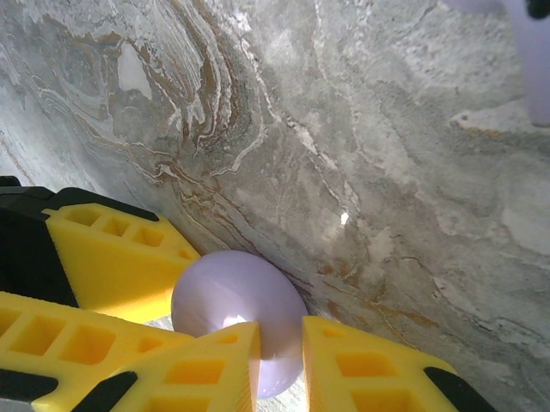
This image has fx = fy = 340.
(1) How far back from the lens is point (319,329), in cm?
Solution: 8.1 centimeters
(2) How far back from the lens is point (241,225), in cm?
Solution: 11.2 centimeters
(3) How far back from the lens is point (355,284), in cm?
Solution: 9.0 centimeters
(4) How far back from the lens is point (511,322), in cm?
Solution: 6.8 centimeters
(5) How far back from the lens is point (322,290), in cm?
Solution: 9.9 centimeters
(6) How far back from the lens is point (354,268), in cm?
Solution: 8.8 centimeters
